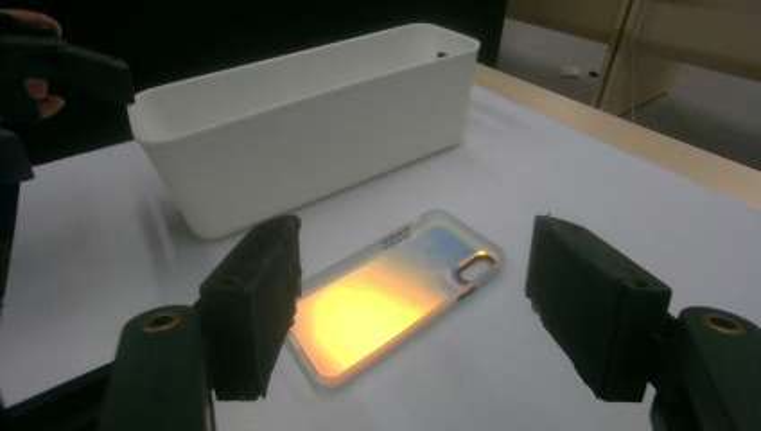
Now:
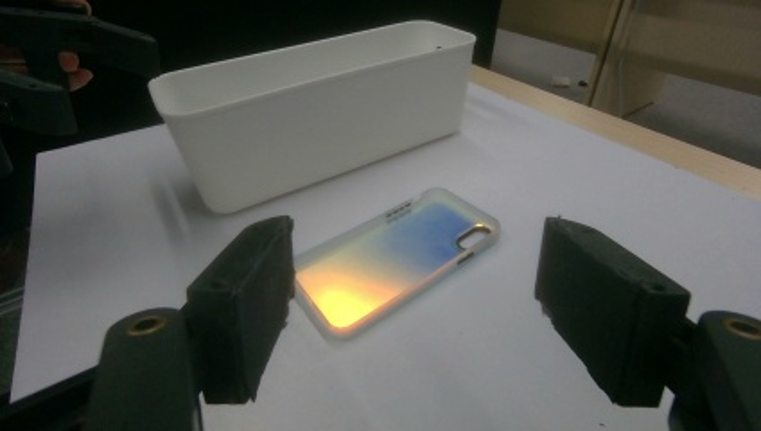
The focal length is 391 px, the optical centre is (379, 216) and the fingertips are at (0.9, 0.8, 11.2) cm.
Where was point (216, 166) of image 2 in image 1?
[198, 191]
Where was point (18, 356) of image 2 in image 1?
out of view
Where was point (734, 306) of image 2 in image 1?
out of view
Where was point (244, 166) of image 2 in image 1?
[230, 190]
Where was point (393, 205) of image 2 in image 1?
[391, 230]
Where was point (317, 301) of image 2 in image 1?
[306, 345]
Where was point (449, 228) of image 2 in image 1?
[450, 257]
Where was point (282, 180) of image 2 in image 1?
[272, 202]
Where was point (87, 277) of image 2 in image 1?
[67, 309]
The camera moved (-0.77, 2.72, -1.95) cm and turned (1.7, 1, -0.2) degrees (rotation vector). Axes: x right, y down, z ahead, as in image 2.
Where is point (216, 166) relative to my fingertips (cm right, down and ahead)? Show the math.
Match in image 1: (198, 191)
Lens distortion: small
With the camera's turn undone = (198, 191) rotated by (-1.7, -1, 0.2) degrees = (190, 202)
Shift in y = 202 − 166 = 36 px
Pixels from centre = 202 − 216 = -14 px
Depth = (focal length × move down − pixels from centre × move ahead) ÷ shift = (391 × 2.72 − (-14) × (-1.95)) ÷ 36 = (1063.52 − 27.3) ÷ 36 = 1036.22 ÷ 36 = 28.8 cm
Right of the camera = (x − centre x) × depth ÷ focal length = (216 − 379) × 28.8 ÷ 391 = -12.0 cm
Down from the camera = (y − centre y) × depth ÷ focal length = (166 − 216) × 28.8 ÷ 391 = -3.7 cm
From the fingertips = (right, down, depth) − fingertips = (-12.0, -3.7, 28.8) − (0.9, 0.8, 11.2) = (-12.9, -4.5, 17.6) cm
Is that point where the fingertips would close? no
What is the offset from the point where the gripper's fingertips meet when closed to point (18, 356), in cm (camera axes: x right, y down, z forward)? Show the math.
Match in image 1: out of view, so can't triangulate
Depth by eye ≈ 22.4 cm
Right of the camera = (x − centre x) × depth ÷ focal length = (18 − 379) × 22.4 ÷ 391 = -20.7 cm
Down from the camera = (y − centre y) × depth ÷ focal length = (356 − 216) × 22.4 ÷ 391 = 8.0 cm
From the fingertips = (right, down, depth) − fingertips = (-20.7, 8.0, 22.4) − (0.9, 0.8, 11.2) = (-21.6, 7.2, 11.2) cm
Is that point where the fingertips would close? no
